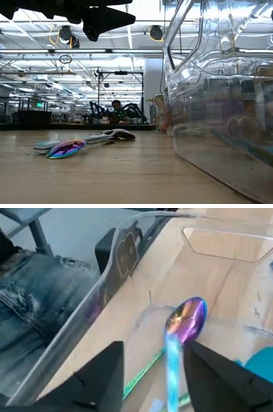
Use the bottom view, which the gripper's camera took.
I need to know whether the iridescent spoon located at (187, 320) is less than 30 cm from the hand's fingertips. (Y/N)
Y

